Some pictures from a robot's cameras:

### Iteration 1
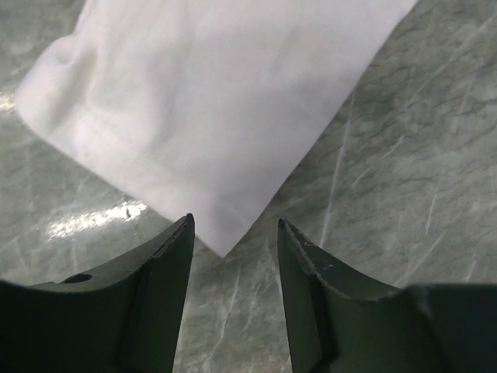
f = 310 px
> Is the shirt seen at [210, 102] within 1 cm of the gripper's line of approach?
No.

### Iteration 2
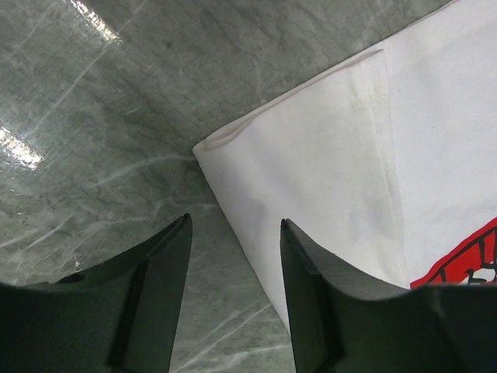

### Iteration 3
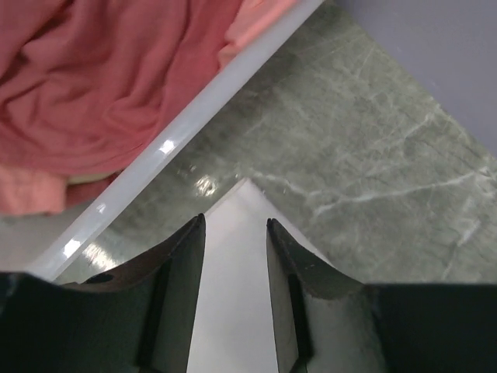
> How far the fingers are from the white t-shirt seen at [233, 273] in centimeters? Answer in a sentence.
The fingertips are 12.7 cm from the white t-shirt seen at [233, 273].
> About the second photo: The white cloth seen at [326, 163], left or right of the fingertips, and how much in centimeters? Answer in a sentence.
I'd say 5.8 cm right.
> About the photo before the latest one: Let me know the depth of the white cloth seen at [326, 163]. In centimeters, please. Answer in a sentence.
I'd estimate 20.2 cm.
